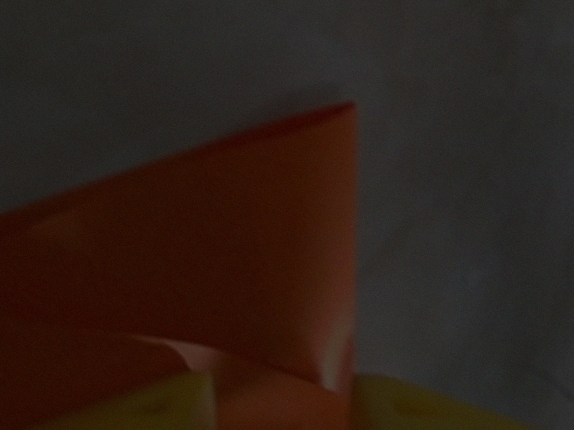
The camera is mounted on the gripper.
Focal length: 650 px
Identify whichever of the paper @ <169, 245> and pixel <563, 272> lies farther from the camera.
pixel <563, 272>
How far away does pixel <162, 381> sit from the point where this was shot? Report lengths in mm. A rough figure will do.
88
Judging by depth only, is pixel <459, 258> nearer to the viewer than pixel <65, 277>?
No
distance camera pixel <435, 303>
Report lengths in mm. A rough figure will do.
160
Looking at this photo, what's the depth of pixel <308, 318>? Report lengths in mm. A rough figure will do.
110
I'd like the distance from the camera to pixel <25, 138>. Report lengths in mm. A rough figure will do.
71
